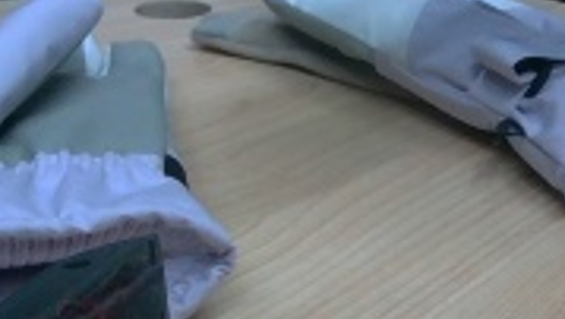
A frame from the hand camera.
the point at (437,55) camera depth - 30 cm
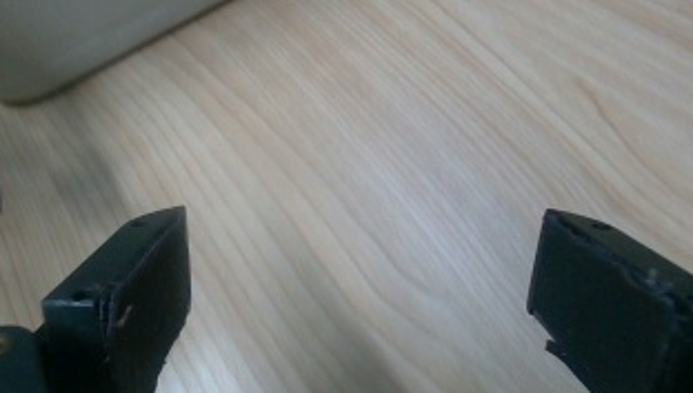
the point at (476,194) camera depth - 16 cm
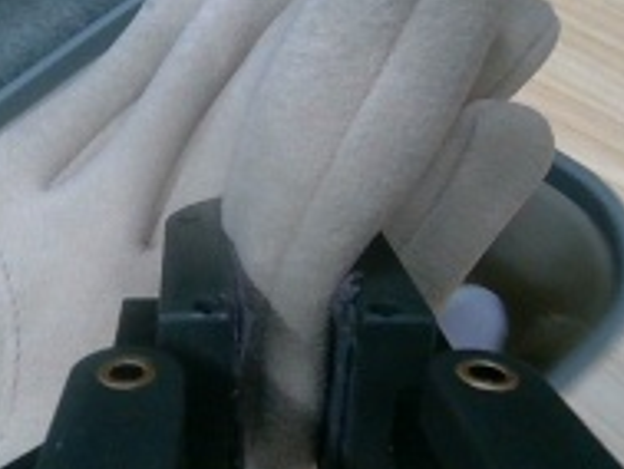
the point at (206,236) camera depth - 9 cm
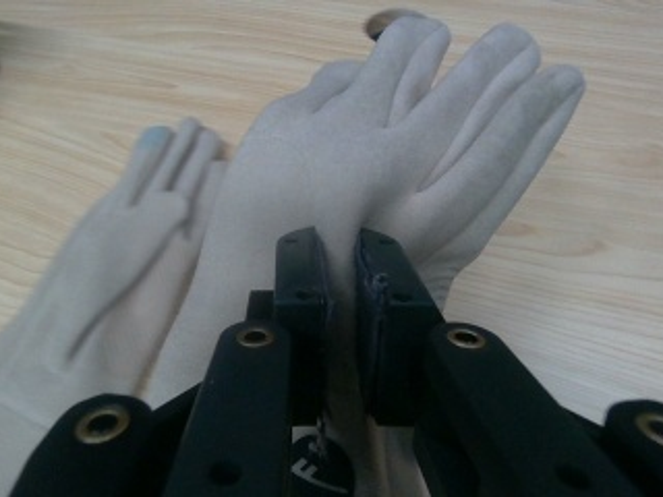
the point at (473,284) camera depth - 23 cm
